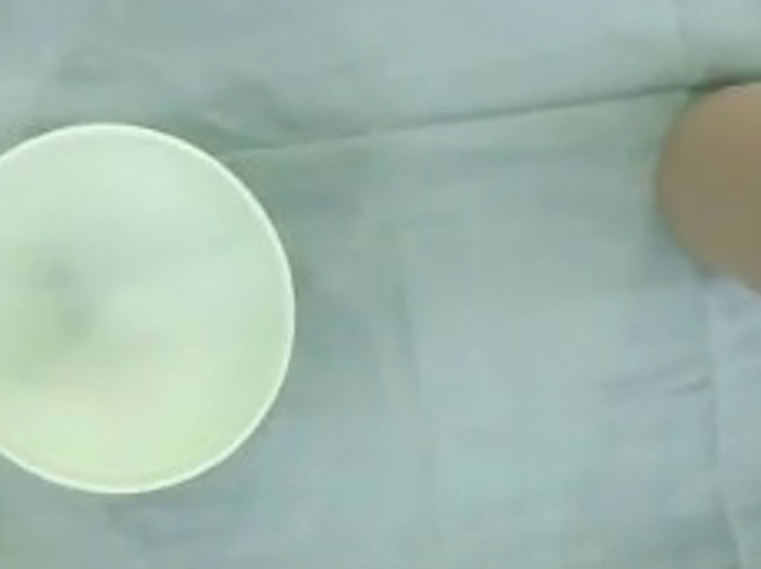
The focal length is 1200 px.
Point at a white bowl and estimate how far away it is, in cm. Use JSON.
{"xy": [110, 309], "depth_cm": 40.0}
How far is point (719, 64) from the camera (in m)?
0.40
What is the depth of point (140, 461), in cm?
39.1
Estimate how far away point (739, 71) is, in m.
0.40
